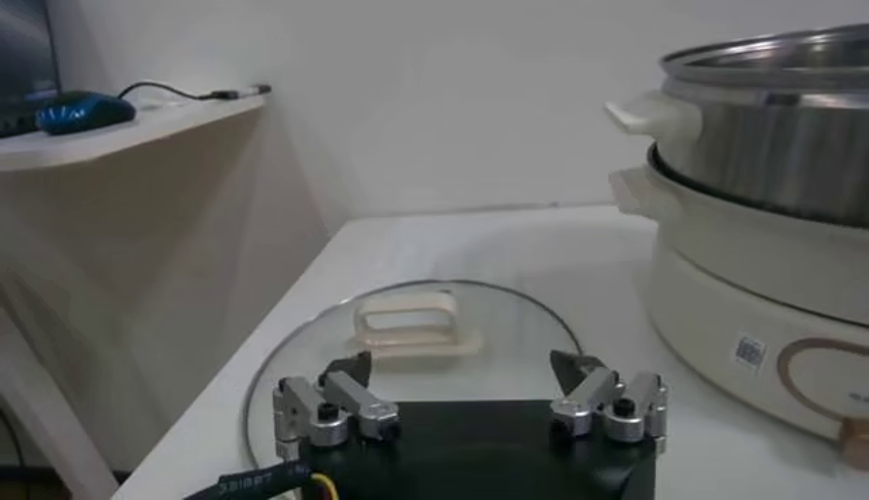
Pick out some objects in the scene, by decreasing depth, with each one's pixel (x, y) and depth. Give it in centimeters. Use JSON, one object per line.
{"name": "blue computer mouse", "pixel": [72, 112], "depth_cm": 44.6}
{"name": "glass pot lid", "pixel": [835, 57], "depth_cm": 37.7}
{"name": "glass pot lid", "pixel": [456, 340], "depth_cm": 36.1}
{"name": "white electric cooker", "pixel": [770, 309], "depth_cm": 26.4}
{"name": "stainless steel steamer pot", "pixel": [778, 124], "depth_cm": 22.5}

